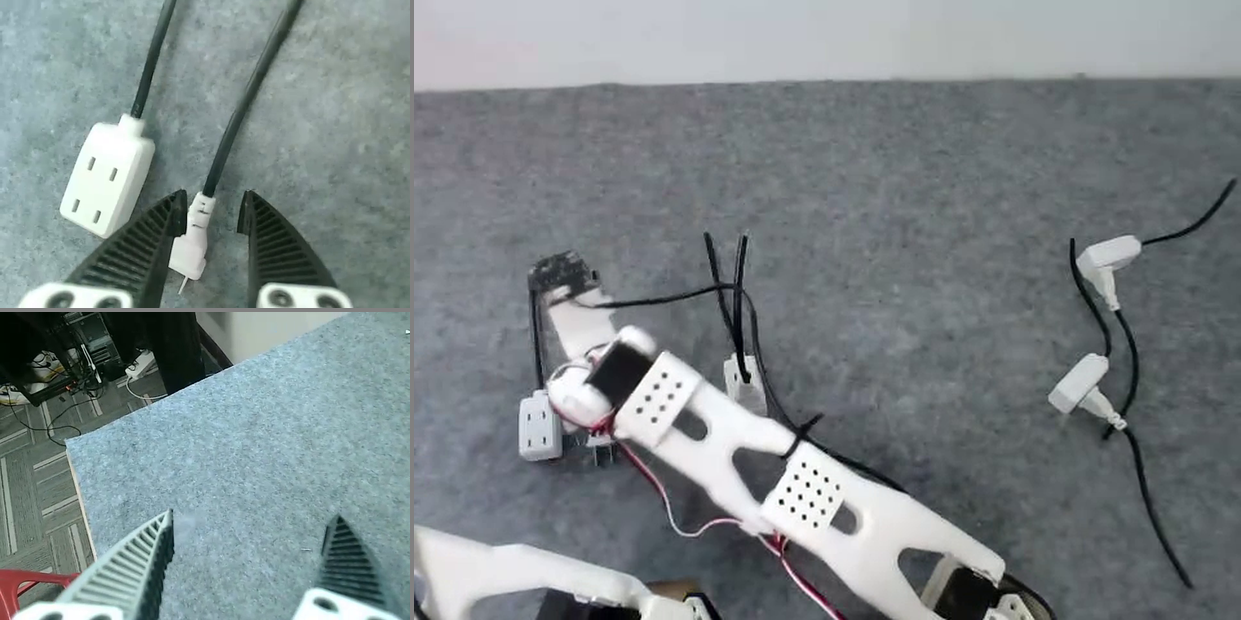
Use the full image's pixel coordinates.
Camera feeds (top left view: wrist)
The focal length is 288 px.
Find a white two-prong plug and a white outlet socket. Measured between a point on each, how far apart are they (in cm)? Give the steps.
White two-prong plug: pixel (191, 247), depth ≈ 13.4 cm
White outlet socket: pixel (105, 179), depth ≈ 13.3 cm
Difference in the image plane ≈ 5.0 cm
Depth difference = 13.4 − 13.3 = 0.1 cm
Straight-line distance = √(difference in the image plane² + depth difference²) = √(5.0² + 0.1²) = 5.0 cm
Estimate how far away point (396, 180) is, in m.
0.12
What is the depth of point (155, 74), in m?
0.15
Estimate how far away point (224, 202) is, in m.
0.14
